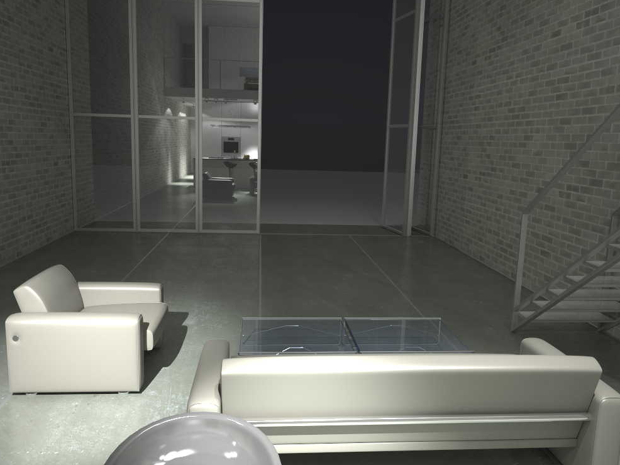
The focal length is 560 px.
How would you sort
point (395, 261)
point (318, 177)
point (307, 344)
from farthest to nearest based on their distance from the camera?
point (318, 177), point (395, 261), point (307, 344)

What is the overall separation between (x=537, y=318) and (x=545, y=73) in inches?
120

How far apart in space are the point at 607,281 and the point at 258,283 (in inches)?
148

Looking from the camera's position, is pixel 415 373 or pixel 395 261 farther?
pixel 395 261

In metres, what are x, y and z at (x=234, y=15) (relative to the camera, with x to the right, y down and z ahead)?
(-1.28, -3.67, 9.44)

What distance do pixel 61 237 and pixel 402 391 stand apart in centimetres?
796

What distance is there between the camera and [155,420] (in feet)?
11.1

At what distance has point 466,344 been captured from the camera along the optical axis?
481cm

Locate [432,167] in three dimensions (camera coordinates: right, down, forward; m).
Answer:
(2.26, -1.20, 10.29)

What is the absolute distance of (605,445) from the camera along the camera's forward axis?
8.83ft

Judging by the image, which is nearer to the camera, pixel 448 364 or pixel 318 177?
pixel 448 364

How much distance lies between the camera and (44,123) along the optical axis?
331 inches

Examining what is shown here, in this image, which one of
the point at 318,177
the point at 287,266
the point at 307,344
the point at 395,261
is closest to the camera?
the point at 307,344

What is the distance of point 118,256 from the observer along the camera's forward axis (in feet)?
25.8

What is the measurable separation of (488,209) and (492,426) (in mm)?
5633

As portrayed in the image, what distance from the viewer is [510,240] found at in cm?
726

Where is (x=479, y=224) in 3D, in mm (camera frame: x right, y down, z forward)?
(2522, -126, 8288)

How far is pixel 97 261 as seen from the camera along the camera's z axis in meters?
7.52

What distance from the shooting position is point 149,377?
3.97 meters

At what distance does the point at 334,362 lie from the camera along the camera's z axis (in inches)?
100

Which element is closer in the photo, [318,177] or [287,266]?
[287,266]

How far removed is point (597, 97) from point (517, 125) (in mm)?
1694

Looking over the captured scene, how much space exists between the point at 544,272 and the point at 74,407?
5094 millimetres
